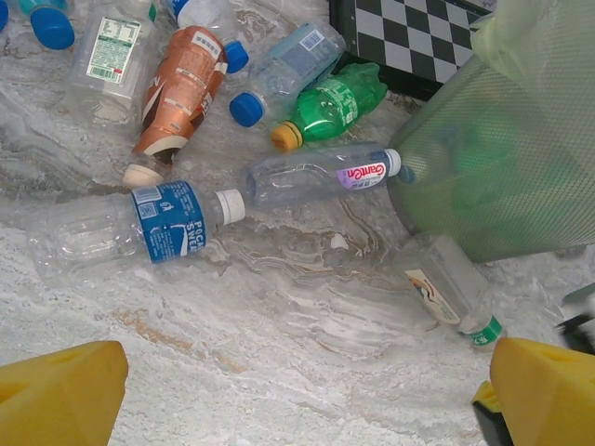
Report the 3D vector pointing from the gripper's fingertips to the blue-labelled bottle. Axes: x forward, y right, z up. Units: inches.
7.2, -4.9, 1.2
